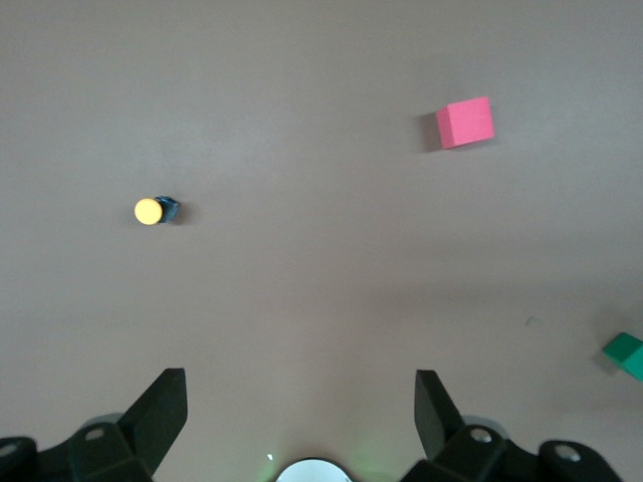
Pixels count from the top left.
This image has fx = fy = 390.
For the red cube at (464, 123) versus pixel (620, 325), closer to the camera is the red cube at (464, 123).
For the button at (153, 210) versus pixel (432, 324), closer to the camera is the button at (153, 210).
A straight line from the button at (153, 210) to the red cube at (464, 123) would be 0.47 m long.
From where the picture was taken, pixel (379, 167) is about 0.63 m away.
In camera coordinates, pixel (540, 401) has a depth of 0.69 m.
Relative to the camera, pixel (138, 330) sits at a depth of 0.68 m.
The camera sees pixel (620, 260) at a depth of 0.65 m.
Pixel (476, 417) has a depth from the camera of 0.69 m.
